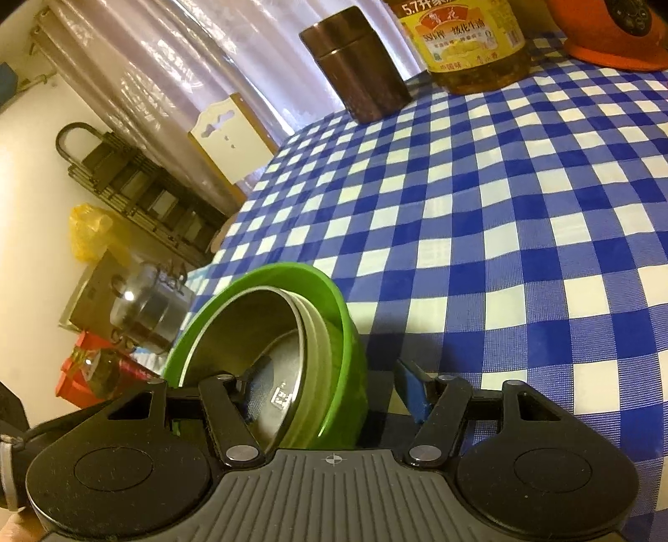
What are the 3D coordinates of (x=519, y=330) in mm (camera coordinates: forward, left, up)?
(159, -109, -25)

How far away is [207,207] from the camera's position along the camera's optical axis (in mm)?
2148

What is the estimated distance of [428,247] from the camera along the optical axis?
0.240 m

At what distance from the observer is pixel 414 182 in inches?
11.90

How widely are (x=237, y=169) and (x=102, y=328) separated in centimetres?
99.5

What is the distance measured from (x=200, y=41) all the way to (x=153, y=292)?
125.7cm

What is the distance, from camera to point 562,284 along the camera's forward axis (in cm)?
15.5

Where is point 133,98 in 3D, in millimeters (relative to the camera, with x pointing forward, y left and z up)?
(1382, 1247, 1188)

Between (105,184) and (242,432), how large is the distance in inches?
88.10

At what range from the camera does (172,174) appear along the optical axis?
193.1cm

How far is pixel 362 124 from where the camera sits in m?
0.472

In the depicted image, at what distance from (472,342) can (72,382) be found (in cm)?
135.9

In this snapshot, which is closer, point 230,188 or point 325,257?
point 325,257

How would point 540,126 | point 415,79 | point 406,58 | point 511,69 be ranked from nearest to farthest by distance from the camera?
point 540,126 → point 511,69 → point 415,79 → point 406,58

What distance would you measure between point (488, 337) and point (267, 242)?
0.982 feet

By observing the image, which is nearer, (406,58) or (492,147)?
(492,147)

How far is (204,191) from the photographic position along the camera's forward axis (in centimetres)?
204.0

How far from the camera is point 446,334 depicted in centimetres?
18.8

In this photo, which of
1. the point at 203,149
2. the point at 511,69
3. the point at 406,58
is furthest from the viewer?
the point at 203,149

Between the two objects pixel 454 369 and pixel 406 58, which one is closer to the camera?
pixel 454 369

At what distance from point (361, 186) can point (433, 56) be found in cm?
22.6

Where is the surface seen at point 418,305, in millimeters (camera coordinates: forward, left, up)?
(213, -60, -12)

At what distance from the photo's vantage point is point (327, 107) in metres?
1.363
